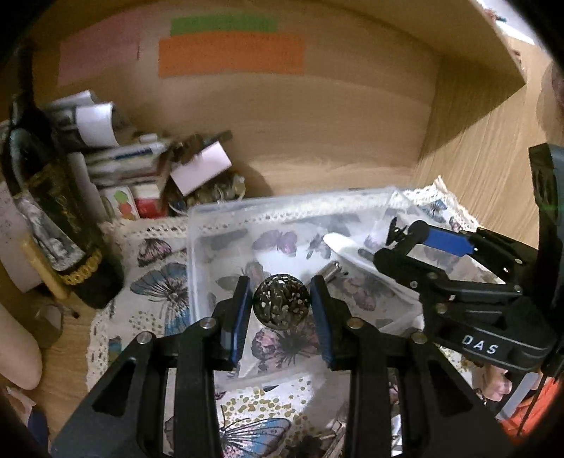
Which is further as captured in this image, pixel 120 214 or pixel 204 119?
pixel 204 119

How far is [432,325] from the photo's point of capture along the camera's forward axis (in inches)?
3.08

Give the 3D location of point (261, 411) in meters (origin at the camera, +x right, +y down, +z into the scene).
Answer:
(-0.016, 0.141, 0.120)

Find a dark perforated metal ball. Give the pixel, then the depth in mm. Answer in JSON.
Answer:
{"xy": [281, 305], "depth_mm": 109}

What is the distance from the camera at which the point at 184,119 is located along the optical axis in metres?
0.26

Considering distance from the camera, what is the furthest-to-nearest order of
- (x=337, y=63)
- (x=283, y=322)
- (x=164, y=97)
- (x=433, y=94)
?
(x=433, y=94) → (x=337, y=63) → (x=164, y=97) → (x=283, y=322)

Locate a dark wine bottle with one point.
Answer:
(53, 211)

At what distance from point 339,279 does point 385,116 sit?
0.32 metres

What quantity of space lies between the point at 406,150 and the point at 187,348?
505 millimetres

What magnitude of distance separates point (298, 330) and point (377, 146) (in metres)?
0.37

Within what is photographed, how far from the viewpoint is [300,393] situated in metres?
0.13

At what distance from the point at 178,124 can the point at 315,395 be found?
35.1 cm

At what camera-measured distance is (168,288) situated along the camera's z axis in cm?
19.4

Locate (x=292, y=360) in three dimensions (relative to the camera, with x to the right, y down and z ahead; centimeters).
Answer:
(0.9, 11.3, 15.9)

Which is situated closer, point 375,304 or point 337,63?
point 375,304

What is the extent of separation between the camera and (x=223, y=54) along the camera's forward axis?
0.21 m

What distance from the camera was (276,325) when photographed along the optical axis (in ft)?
0.36

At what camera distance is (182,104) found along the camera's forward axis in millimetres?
239

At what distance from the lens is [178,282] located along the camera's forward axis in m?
0.20

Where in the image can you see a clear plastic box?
(282, 206)
